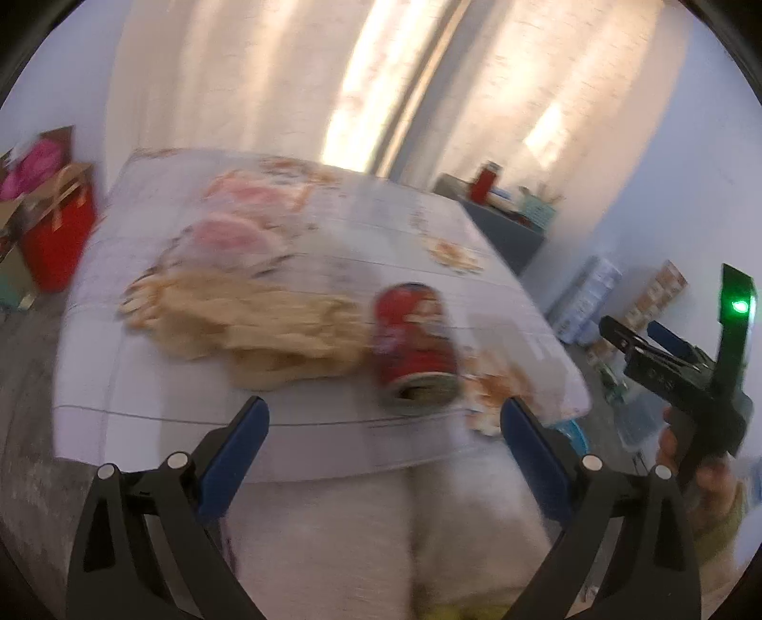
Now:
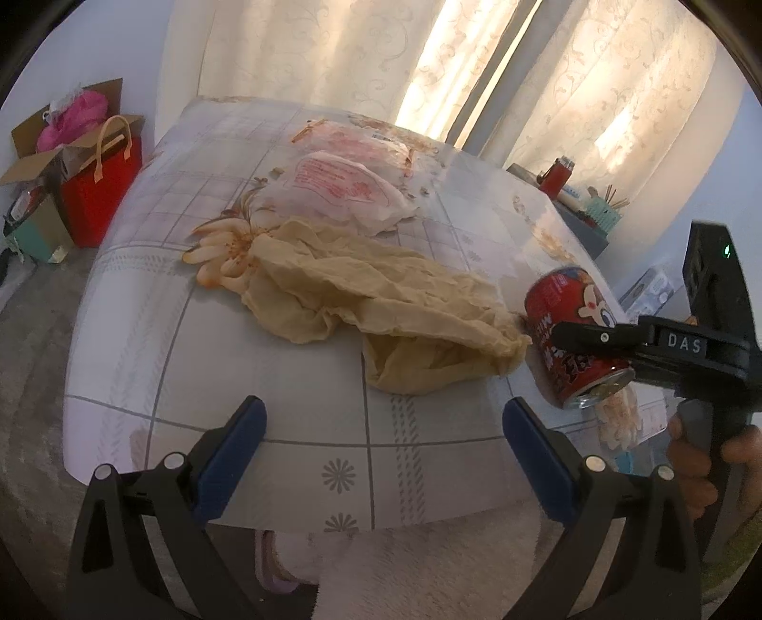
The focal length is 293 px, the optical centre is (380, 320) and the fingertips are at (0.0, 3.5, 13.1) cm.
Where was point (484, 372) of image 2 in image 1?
[317, 372]
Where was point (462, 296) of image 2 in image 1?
[303, 317]
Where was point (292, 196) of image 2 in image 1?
[193, 252]
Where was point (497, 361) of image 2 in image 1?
[325, 363]
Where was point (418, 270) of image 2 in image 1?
[274, 301]
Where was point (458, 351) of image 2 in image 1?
[292, 357]
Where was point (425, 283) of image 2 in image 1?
[274, 310]
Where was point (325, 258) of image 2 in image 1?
[206, 300]
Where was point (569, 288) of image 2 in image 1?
[400, 299]
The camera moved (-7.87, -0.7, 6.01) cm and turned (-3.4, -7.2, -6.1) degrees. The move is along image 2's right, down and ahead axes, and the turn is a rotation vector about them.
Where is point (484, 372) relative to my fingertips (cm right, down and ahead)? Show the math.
Same point in image 1: (317, 372)
Lens distortion: small
Without the rotation = (317, 372) rotated by (3.4, 7.2, 6.1) degrees = (351, 349)
Parallax in x = 351 - 484 = -133 px
Pixels from centre = 351 - 380 = -29 px
Depth = (focal length * move right - pixels from centre * move ahead) / parallax = (293 * (-7.87) - (-29) * 6.01) / (-133) = (-2305.91 - (-174.29)) / (-133) = -2131.62 / (-133) = 16.0 cm
Right of the camera ≈ 6.0 cm
Down from the camera ≈ 3.0 cm
Offset = (right, down, depth) - fingertips = (6.0, 3.0, 16.0) - (0.0, 3.5, 13.1) = (6.0, -0.5, 2.9) cm
Would closing now pinch that exact spot? no
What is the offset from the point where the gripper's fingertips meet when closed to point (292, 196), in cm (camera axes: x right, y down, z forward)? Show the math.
Same point in image 1: (193, 252)
Lens distortion: too large to triangulate
Estimated depth ≈ 19.1 cm
Right of the camera ≈ -6.4 cm
Down from the camera ≈ -8.9 cm
Offset = (right, down, depth) - fingertips = (-6.4, -8.9, 19.1) - (0.0, 3.5, 13.1) = (-6.4, -12.4, 6.0) cm
Would closing now pinch that exact spot? no
